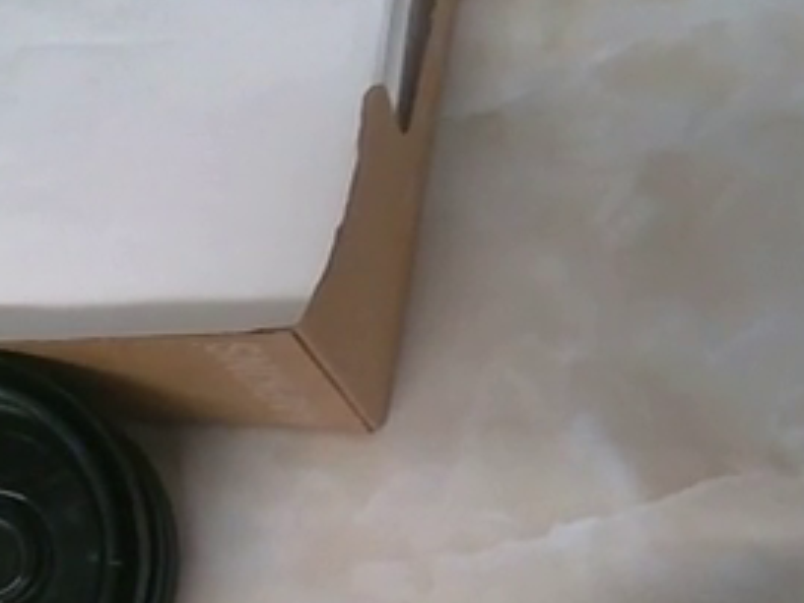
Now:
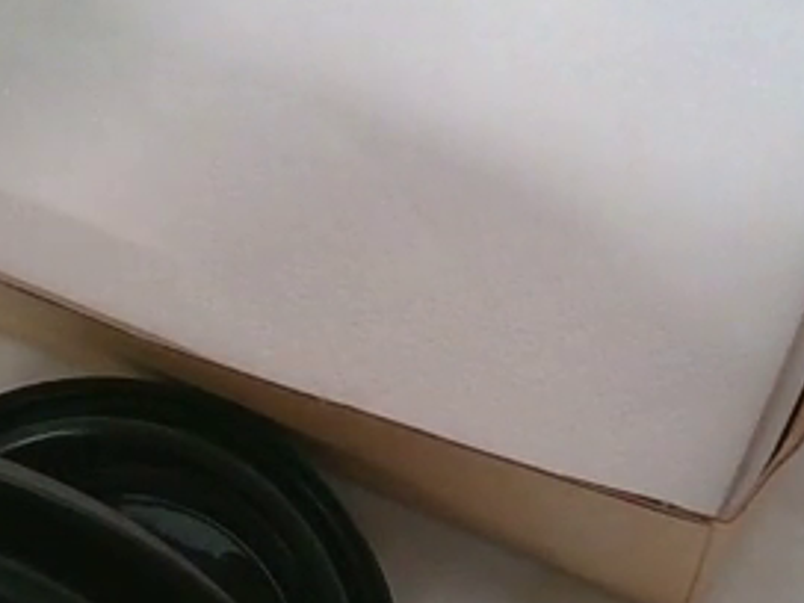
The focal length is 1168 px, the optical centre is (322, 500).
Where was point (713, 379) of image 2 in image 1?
[309, 268]
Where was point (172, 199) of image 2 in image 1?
out of view
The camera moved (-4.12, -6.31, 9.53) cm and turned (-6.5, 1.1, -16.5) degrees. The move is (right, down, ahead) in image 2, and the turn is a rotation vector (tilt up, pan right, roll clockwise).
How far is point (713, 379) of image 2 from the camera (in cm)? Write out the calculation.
In image 1: (309, 268)
Lens distortion: small
With the camera's turn undone = (309, 268) rotated by (6.5, -1.1, 16.5) degrees = (374, 131)
Shift in x = 374 − 713 = -339 px
Pixels from centre = 374 − 322 = 52 px
Depth = (focal length × move right − pixels from centre × move ahead) / shift = (1168 × (-4.12) − 52 × 9.53) / (-339) = (-4812.16 − 495.56) / (-339) = -5307.72 / (-339) = 15.7 cm
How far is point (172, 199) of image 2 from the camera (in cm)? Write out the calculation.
In image 1: out of view, so can't triangulate
Estimated depth ≈ 18.5 cm
